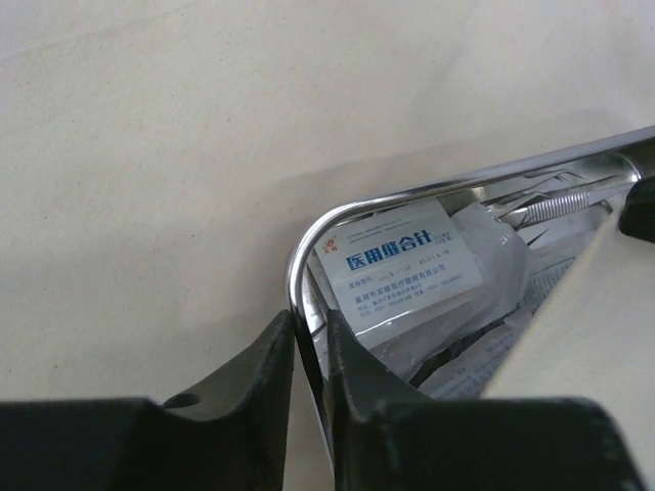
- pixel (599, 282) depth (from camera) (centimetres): 12.3
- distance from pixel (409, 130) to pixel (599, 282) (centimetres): 10.8
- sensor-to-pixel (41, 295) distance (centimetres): 15.1
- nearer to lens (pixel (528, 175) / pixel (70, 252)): pixel (70, 252)
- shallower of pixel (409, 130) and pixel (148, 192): pixel (148, 192)
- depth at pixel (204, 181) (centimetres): 16.6
